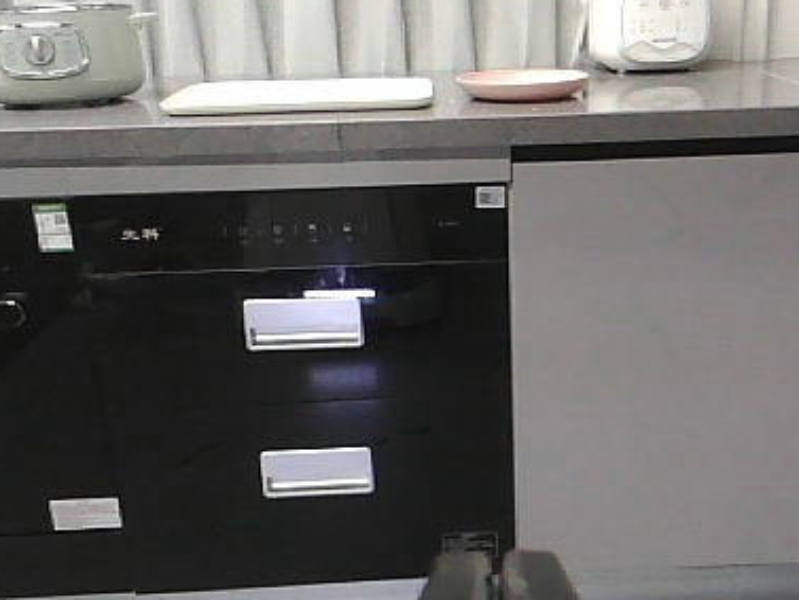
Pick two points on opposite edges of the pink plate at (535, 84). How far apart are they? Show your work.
True size ≈ 18.3 cm
Edges: (458, 84), (586, 84)
Size in pixels = 586 − 458 = 128 px
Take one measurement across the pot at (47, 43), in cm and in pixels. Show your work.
True size ≈ 13.6 cm
Edges: (47, 5), (47, 104)
Size in pixels = 104 − 5 = 99 px
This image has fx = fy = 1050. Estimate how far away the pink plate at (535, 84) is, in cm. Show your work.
Depth = focal length × true size / size in pixels = 1050 × 18.3 / 128 = 150.1 cm
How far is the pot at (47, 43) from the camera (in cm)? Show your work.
Depth = focal length × true size / size in pixels = 1050 × 13.6 / 99 = 144.2 cm
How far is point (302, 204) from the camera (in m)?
1.422
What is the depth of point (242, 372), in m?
1.511
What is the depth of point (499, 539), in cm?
164.2
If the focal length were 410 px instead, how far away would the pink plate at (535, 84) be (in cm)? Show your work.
Depth = focal length × true size / size in pixels = 410 × 18.3 / 128 = 58.6 cm
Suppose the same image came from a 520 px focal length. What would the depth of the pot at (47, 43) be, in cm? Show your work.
Depth = focal length × true size / size in pixels = 520 × 13.6 / 99 = 71.4 cm
